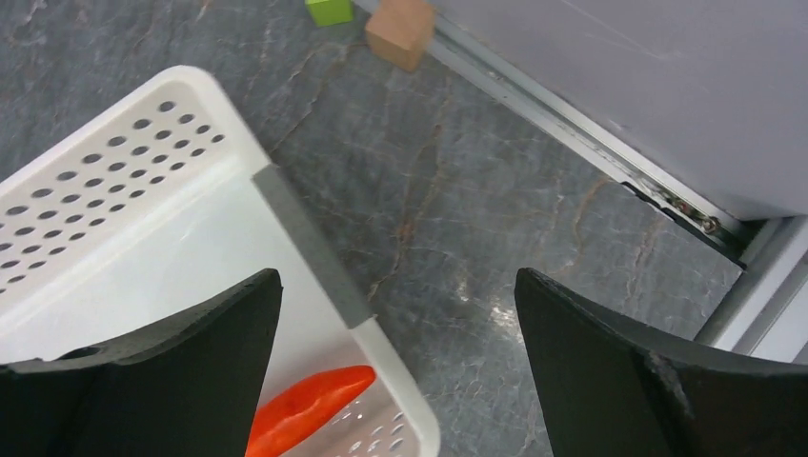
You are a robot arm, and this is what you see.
### Relative to the gripper, how far over to the left or right is the carrot at (298,411)?
1: left 53 mm
2: right 53 mm
1

### Is the white lattice basket at (150,211) positioned less than 400 mm from the arm's fingertips?
1: Yes
2: No
1

### Tell me the distance from the viewpoint to the carrot at (298,411).
1: 63 mm
2: 95 mm
3: 144 mm
4: 217 mm
4

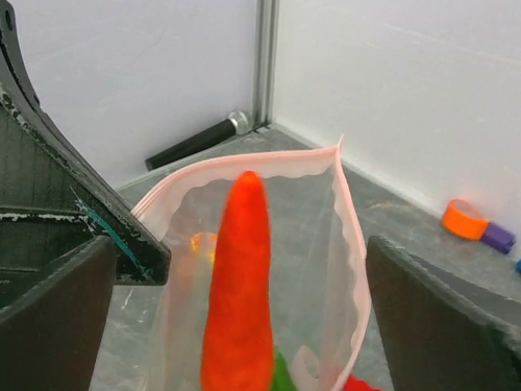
### Relative to the gripper, how far over to the left or right is the bag at (303,272)?
1: left 77 mm
2: right 77 mm
2

### Is the carrot at (239,340) positioned less than 60 mm from the arm's fingertips?
1: No
2: Yes
1

### Tell me the distance from the viewpoint to the bag at (303,272).
1: 284 mm
2: 404 mm
3: 574 mm
3

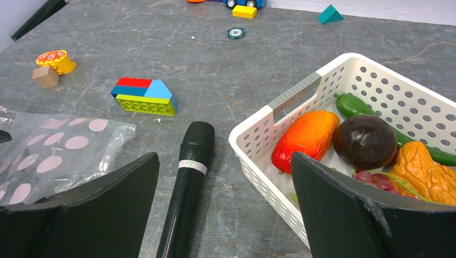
### Relative to the gripper, how far over to the left or right is the green pepper at (350,106)?
1: left 169 mm
2: right 169 mm
2

### Tell me the distance from the viewpoint to the green pepper at (350,106).
1: 484 mm
2: 313 mm
2

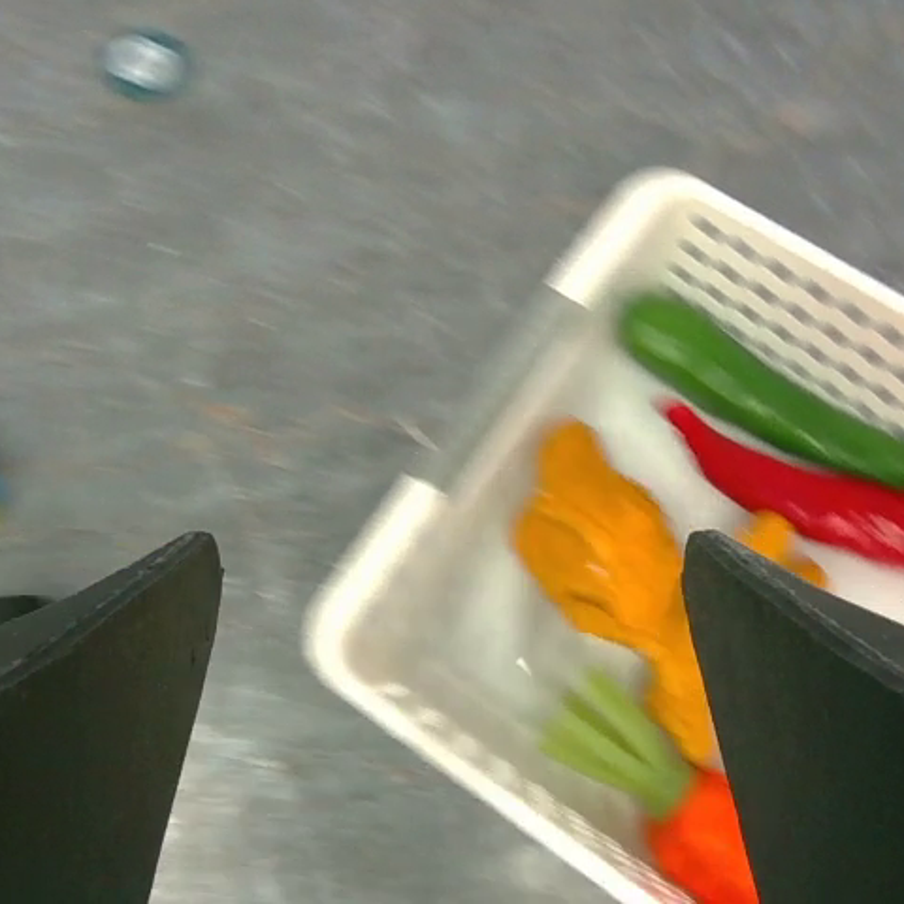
### Relative to the gripper, how far over to the left or right is the green pepper at (677,339)?
1: left 87 mm
2: right 87 mm
2

### Tell me the distance from the viewpoint to the green pepper at (677,339).
1: 320 mm
2: 599 mm
1

